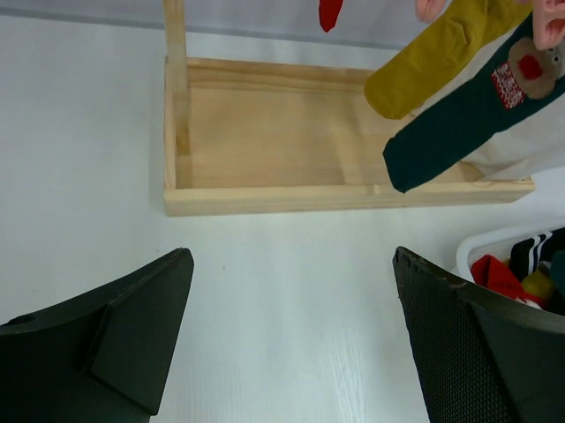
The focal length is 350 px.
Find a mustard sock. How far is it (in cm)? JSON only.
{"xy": [444, 48], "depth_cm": 39.2}
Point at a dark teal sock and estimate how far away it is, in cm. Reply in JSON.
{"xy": [481, 109], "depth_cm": 32.6}
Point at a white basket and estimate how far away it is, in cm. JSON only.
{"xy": [497, 242], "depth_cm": 43.7}
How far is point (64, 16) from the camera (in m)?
0.562
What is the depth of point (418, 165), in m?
0.401
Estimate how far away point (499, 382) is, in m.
0.072
